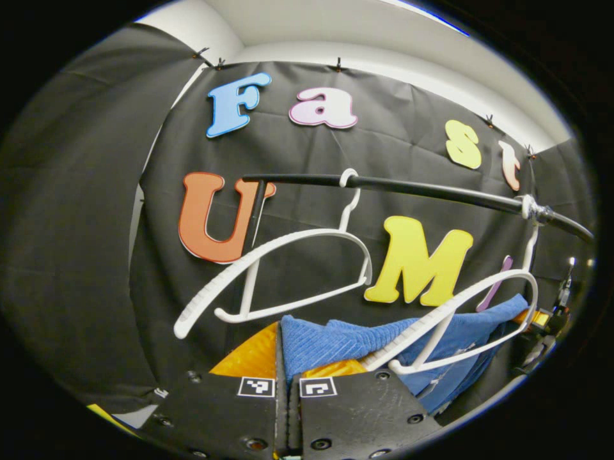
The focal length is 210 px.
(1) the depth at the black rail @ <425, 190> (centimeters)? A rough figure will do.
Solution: Approx. 19 centimeters
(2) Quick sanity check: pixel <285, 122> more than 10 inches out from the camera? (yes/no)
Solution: Yes
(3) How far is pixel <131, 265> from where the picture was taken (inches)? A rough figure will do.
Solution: Approx. 21 inches
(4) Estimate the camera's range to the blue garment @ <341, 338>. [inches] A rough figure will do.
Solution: Approx. 4 inches
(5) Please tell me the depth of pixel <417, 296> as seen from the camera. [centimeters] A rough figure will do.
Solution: Approx. 53 centimeters
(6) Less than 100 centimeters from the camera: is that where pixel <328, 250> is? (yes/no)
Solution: Yes
